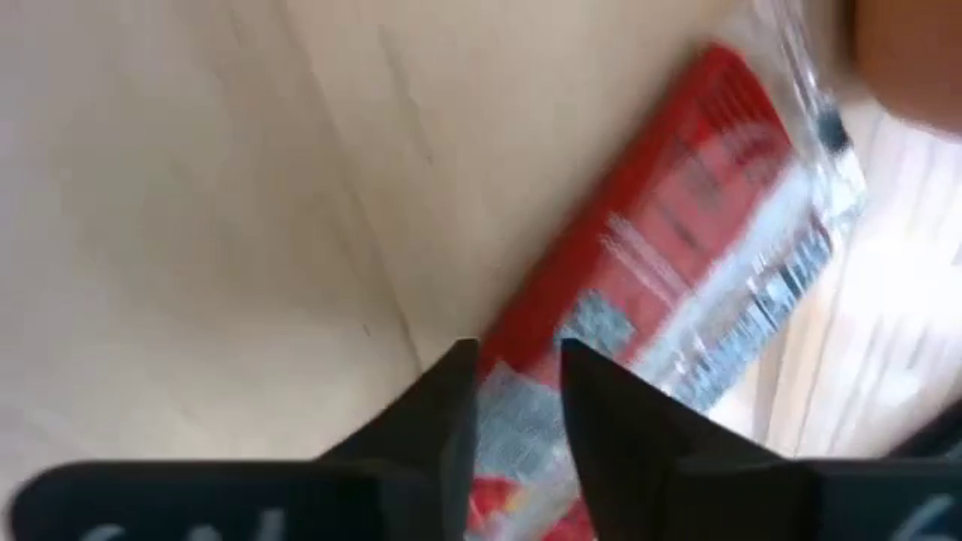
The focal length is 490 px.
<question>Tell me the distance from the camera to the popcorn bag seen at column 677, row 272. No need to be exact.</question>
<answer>It's about 5 inches away.</answer>
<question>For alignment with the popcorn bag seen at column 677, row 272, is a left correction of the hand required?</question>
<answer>no</answer>
